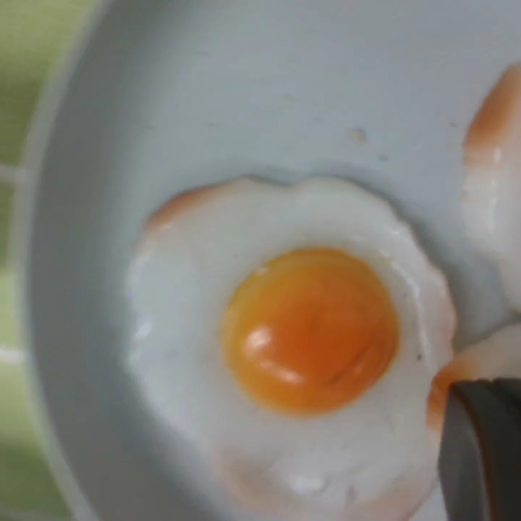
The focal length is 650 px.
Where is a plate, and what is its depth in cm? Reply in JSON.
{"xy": [218, 89], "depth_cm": 12.4}
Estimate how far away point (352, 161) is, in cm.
13.1
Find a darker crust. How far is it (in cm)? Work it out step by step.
Pixel: (492, 120)
Endpoints: (474, 167), (512, 66)
Span in pixels = √((512 − 474)² + (167 − 66)²) = 108 px
Actual span ≈ 2.0 cm
Distance from the camera = focal length × actual span / span in pixels = 650 × 2.0 / 108 = 12.0 cm
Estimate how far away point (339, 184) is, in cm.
13.2
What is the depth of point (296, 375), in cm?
13.1
